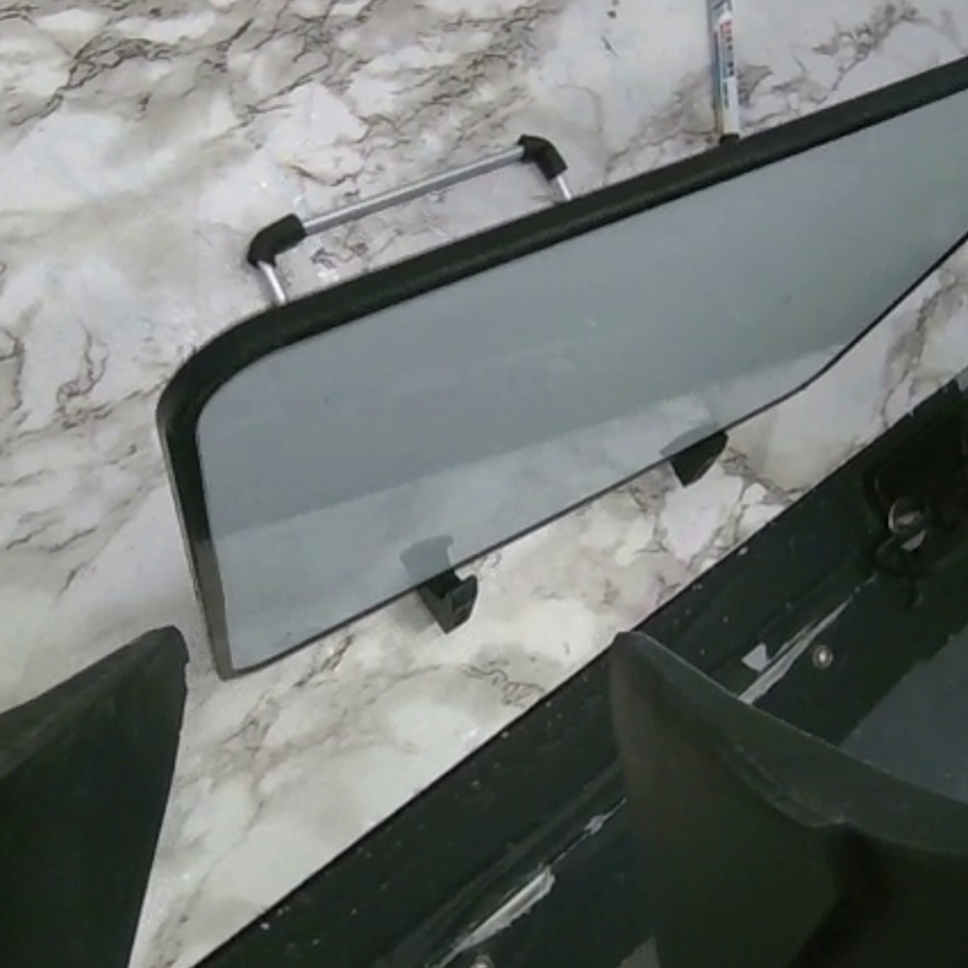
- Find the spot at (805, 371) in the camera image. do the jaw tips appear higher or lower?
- The jaw tips are lower in the camera image.
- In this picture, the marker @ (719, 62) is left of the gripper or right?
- From the hand's current position, the marker @ (719, 62) is to the right.
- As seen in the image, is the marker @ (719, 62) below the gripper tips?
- No.
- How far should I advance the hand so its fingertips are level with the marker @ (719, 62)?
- The axial distance from the jaws to the marker @ (719, 62) is 39.9 cm.
